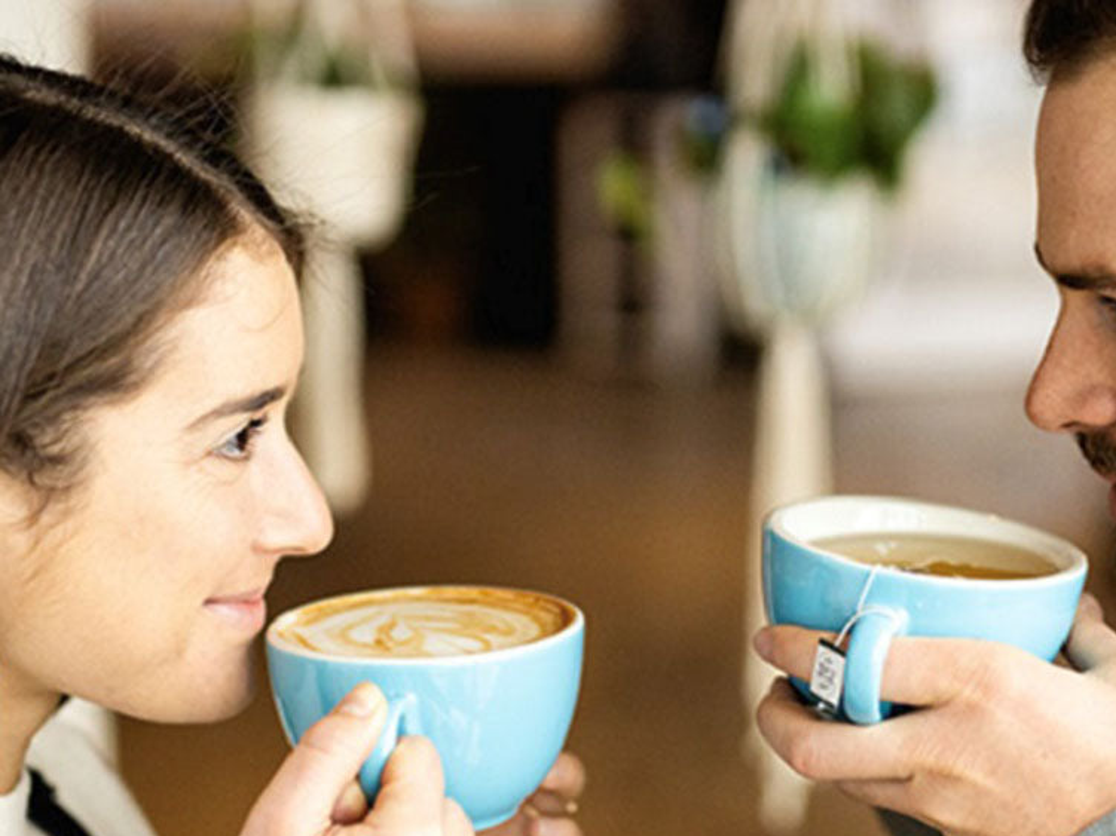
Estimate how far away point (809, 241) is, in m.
2.39
